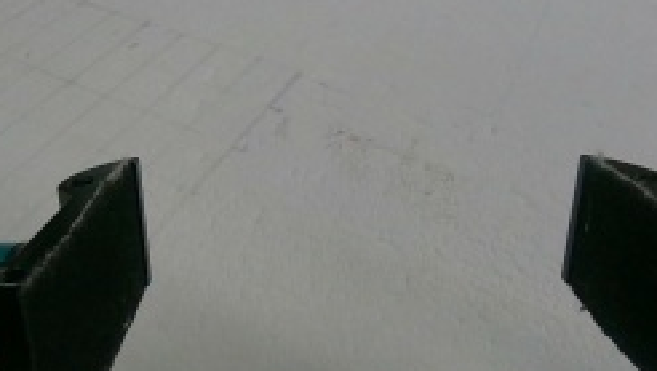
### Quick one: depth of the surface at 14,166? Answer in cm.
19.0 centimetres.

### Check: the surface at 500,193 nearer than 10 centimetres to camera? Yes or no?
No.

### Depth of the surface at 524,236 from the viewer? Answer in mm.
176 millimetres.

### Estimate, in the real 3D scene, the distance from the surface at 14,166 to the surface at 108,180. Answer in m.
0.127 metres.

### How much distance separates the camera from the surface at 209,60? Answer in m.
0.233 metres.

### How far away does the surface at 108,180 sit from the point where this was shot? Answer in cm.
8.6 centimetres.

